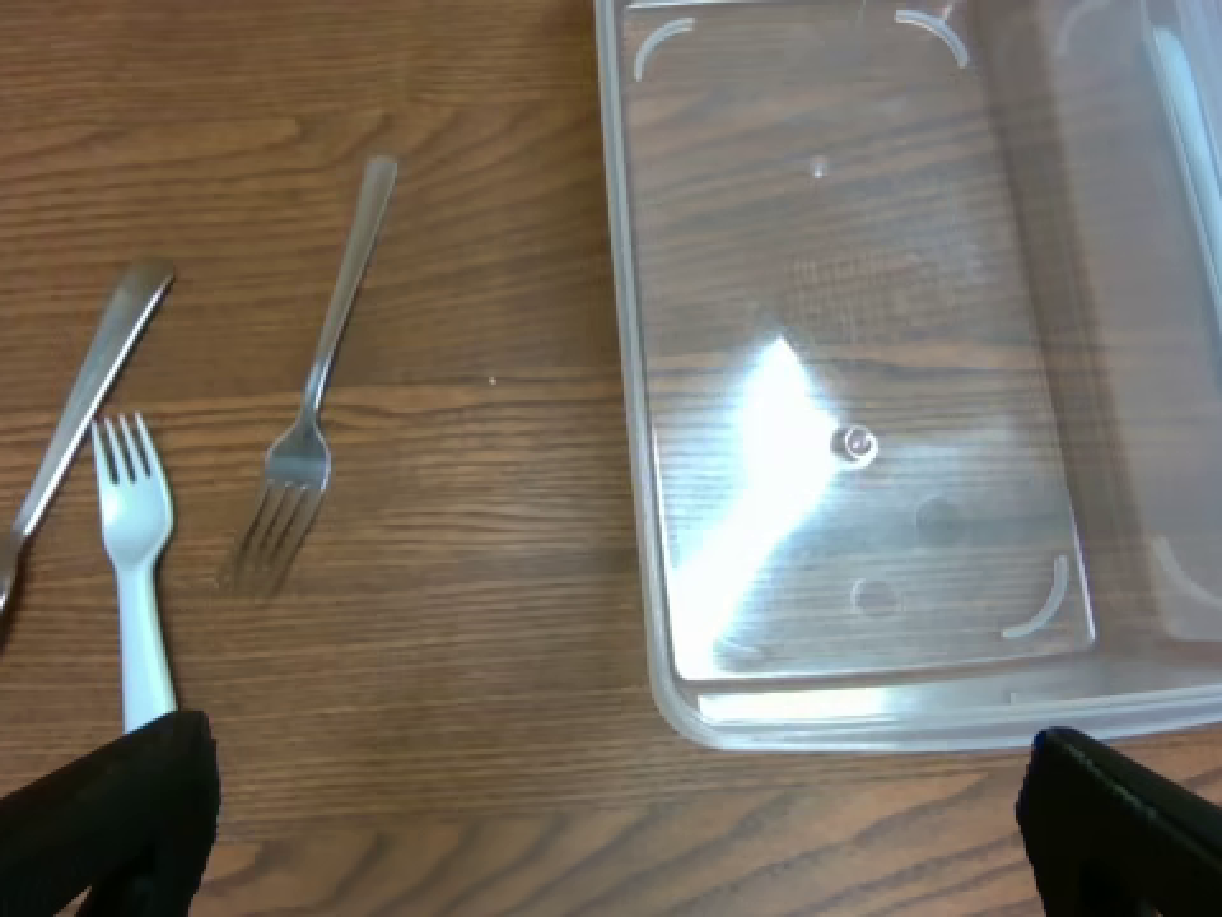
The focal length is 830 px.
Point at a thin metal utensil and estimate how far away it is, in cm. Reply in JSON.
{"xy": [301, 457], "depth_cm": 31.0}
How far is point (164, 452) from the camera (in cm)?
30.9
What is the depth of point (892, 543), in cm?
30.9
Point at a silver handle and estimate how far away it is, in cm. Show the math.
Position in the image: (148, 276)
Edges: (18, 512), (157, 260)
Size in the image = √((157 - 18)² + (512 - 260)²) = 288 px
Physical size ≈ 10.8 cm
Depth = focal length × physical size / size in the image = 830 × 10.8 / 288 = 31.1 cm
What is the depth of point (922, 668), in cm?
29.8
